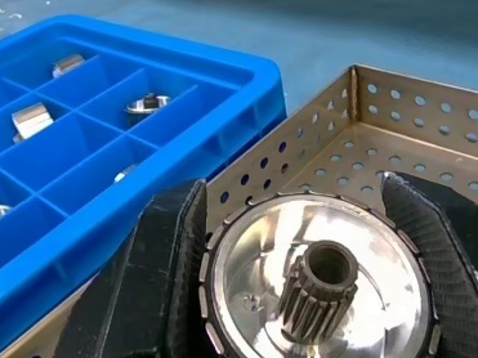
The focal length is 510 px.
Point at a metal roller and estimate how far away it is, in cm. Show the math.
Position in the image: (318, 298)
Edges: (205, 328), (433, 313)
Apparent span = sqrt((433 - 205)^2 + (328 - 313)^2) = 228 px
Real span: about 3.4 cm
Distance = focal length * real span / apparent span = 510 * 3.4 / 228 = 7.6 cm
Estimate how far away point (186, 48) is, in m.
0.32
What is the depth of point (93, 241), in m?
0.20
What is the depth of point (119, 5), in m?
0.57
